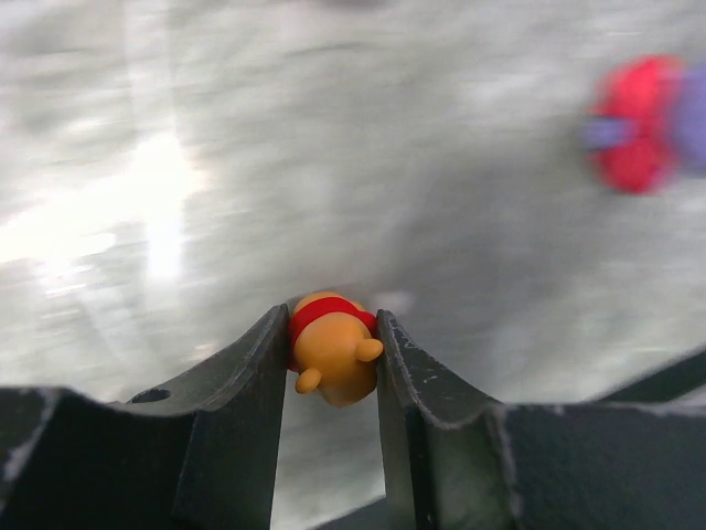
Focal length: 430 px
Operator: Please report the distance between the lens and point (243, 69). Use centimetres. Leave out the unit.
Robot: 14.2
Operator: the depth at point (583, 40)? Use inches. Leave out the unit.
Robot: 6.1
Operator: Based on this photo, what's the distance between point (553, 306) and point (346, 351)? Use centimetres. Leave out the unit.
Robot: 9.8
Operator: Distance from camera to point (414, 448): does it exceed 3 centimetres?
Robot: Yes.
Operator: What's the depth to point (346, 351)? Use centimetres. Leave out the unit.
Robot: 11.3
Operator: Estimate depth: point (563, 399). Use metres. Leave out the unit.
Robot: 0.176
